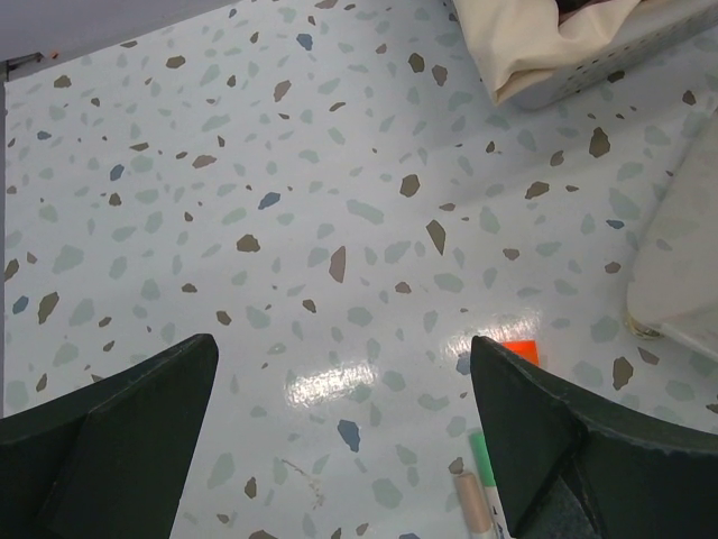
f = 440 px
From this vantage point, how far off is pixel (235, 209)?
Roughly 35 centimeters.
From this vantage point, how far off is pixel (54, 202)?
Roughly 38 centimeters.
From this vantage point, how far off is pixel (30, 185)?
Roughly 38 centimeters.
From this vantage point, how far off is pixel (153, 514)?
Roughly 10 centimeters.
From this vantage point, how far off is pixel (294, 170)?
Roughly 35 centimeters.
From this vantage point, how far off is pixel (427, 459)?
Roughly 27 centimeters.
